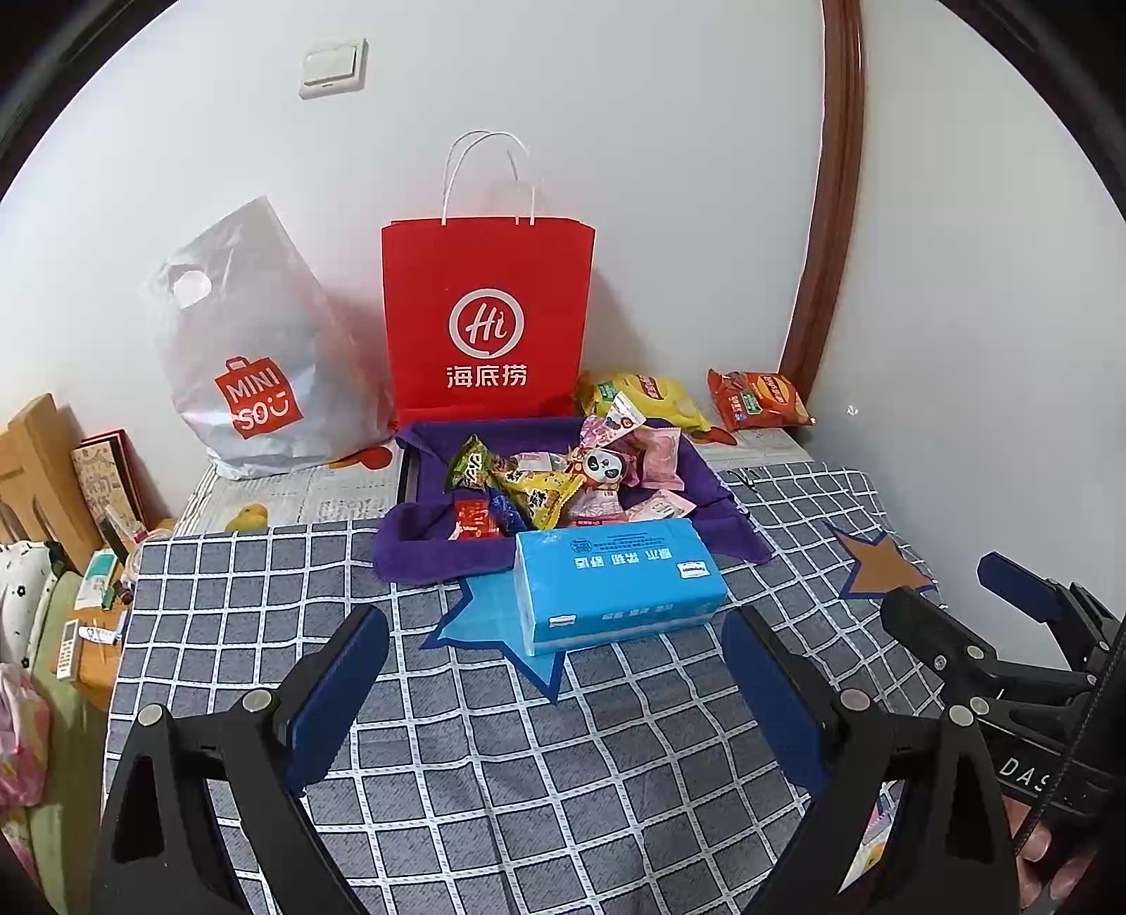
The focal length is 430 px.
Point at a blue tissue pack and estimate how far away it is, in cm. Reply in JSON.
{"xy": [611, 583], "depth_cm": 30.9}
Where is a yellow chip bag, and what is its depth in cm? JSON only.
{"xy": [659, 398], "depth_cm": 60.2}
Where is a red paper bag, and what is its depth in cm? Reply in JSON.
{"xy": [483, 297], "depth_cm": 43.6}
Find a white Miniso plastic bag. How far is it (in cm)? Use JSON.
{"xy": [255, 354], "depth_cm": 35.3}
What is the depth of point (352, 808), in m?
0.199
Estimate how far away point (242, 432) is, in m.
0.401
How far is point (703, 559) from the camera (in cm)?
33.3
